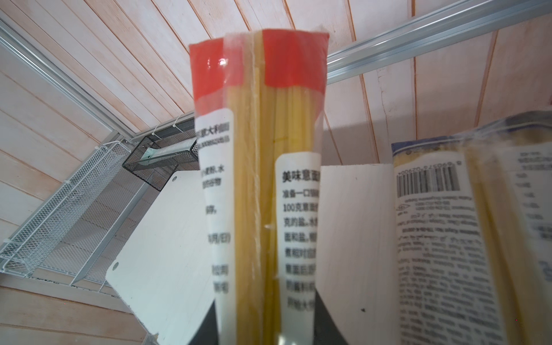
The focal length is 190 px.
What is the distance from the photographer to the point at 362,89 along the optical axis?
12.53 inches

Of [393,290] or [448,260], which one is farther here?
[393,290]

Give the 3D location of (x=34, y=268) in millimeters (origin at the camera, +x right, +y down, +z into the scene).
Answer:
(-488, 199, 410)

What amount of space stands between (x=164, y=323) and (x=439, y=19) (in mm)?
408

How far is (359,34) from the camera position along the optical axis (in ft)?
0.874

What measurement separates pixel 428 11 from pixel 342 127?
190 millimetres

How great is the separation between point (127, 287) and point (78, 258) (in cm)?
47.7

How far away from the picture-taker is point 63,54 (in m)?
0.489

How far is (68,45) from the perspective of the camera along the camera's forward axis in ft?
1.521

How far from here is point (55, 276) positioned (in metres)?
0.529

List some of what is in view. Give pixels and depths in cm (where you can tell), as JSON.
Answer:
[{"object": "red-ended bag", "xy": [259, 149]}, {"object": "dark-blue-ended bag", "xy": [448, 224], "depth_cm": 10.3}]

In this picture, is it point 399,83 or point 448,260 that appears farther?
point 399,83

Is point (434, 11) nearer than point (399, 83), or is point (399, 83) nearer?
point (434, 11)

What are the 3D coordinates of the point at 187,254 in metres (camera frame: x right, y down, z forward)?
(-0.091, 0.098, 0.237)

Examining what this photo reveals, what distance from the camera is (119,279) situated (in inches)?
11.07

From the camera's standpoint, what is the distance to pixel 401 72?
11.11 inches

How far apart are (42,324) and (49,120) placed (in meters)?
0.514

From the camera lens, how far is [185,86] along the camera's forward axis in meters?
0.448
